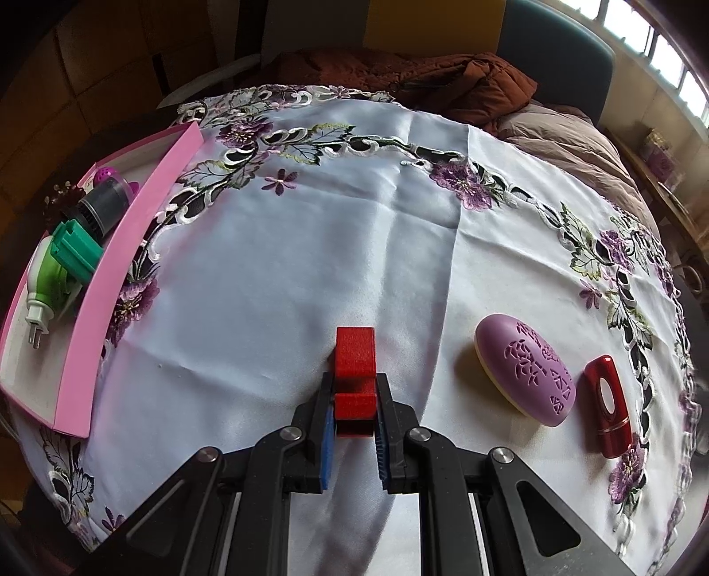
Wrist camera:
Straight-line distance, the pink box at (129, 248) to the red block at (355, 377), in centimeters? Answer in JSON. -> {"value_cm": 18.1}
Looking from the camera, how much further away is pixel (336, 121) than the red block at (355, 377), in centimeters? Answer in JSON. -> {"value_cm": 13.7}
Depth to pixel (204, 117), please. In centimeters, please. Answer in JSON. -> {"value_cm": 25.6}
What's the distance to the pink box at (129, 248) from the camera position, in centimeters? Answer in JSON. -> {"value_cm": 14.4}
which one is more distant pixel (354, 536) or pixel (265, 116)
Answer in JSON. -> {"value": "pixel (265, 116)"}
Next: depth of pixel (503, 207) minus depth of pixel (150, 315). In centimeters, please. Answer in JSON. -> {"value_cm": 6.1}
